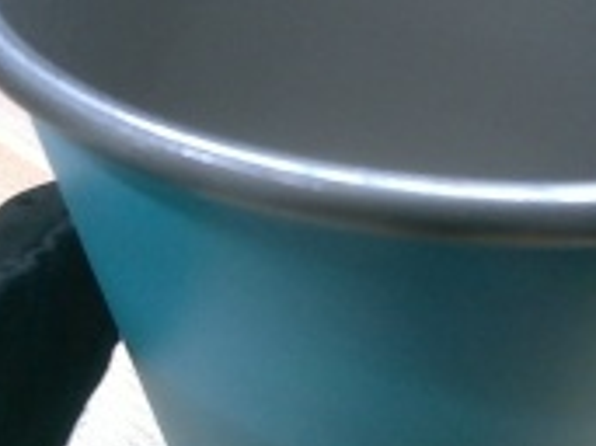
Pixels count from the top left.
Can you tell how far point (x=486, y=311) is from the camera? Tell me briefly.
The depth is 4.6cm.
Point (x=318, y=378) is how far from point (x=22, y=144)? Tell me briefly.
About 19.4cm, straight-line.
Report the depth value at point (x=343, y=5). Tell me briefly.
It's about 10.3cm away.
How far from the camera would you say point (x=461, y=423) is? Tell me briefly.
Estimated at 5.5cm.
Would you say point (x=318, y=378) sits under 3cm away from the camera?
No.
Which is closer: point (x=22, y=144), point (x=287, y=385)? Tell me briefly.
Point (x=287, y=385) is closer to the camera.
